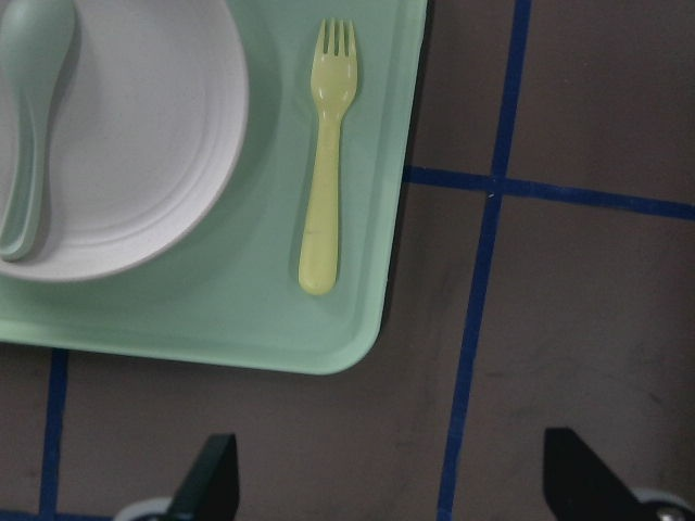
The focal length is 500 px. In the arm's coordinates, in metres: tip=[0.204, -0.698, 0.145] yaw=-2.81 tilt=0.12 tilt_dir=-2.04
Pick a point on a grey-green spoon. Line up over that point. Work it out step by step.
Grey-green spoon: pixel (37, 27)
Spot straight below the gripper: (353, 358)
Error right in the picture ≈ -0.162 m
Error up in the picture ≈ 0.182 m
Picture right, in the arm's axes = (cos(yaw), sin(yaw)) = (cos(-2.81), sin(-2.81)) = (-0.946, -0.326)
Picture up, in the arm's axes = (-sin(yaw), cos(yaw)) = (0.326, -0.946)
Move = error right · picture right + error up · picture up = -0.162 · (-0.946, -0.326) + 0.182 · (0.326, -0.946) = (0.213, -0.119) m
New position = tip + move = (0.204, -0.698) + (0.213, -0.119) = (0.417, -0.817) m
Length of the move = √(0.213² + (-0.119)²) = 0.244 m
Lined up before moving (within 0.02 m)? 0.244 ≥ 0.02, so no
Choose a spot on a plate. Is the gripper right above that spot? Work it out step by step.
Plate: pixel (148, 122)
Spot straight below the gripper: (353, 358)
Error right in the picture ≈ -0.112 m
Error up in the picture ≈ 0.137 m
Picture right, in the arm's axes = (cos(yaw), sin(yaw)) = (cos(-2.81), sin(-2.81)) = (-0.946, -0.326)
Picture up, in the arm's axes = (-sin(yaw), cos(yaw)) = (0.326, -0.946)
Move = error right · picture right + error up · picture up = -0.112 · (-0.946, -0.326) + 0.137 · (0.326, -0.946) = (0.151, -0.093) m
New position = tip + move = (0.204, -0.698) + (0.151, -0.093) = (0.355, -0.791) m
Length of the move = √(0.151² + (-0.093)²) = 0.177 m
Lined up (within 0.02 m)? 0.177 ≥ 0.02, so no
